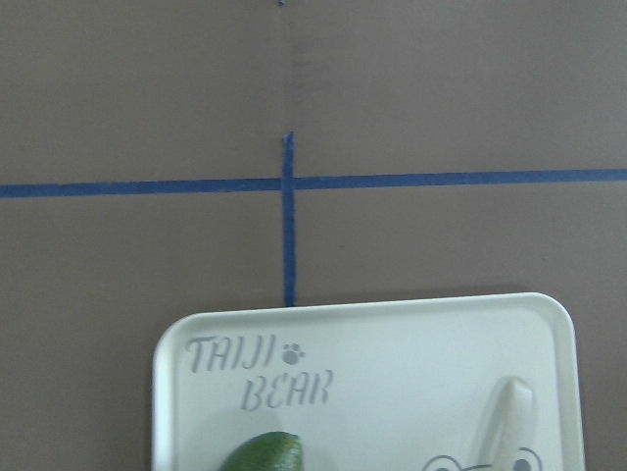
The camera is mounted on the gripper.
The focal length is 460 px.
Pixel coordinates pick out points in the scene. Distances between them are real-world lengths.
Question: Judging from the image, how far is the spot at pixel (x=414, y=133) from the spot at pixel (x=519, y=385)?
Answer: 0.212 m

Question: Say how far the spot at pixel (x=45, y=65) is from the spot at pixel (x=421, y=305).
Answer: 0.338 m

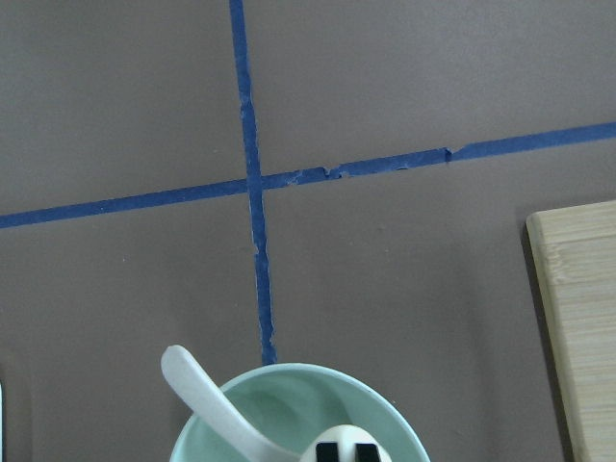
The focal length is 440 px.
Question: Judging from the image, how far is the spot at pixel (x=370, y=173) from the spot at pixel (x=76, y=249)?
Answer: 0.216 m

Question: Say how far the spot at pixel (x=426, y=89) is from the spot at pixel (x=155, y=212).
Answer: 0.203 m

